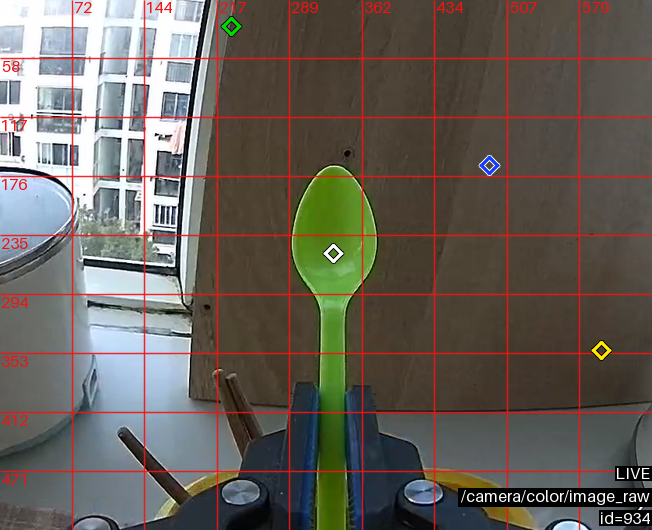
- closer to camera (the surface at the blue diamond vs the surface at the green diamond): The surface at the green diamond.
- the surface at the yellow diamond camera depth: 418 millimeters.
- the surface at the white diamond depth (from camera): 140 millimeters.
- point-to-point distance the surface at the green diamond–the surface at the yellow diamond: 434 millimeters.
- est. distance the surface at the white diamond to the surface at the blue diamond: 231 millimeters.
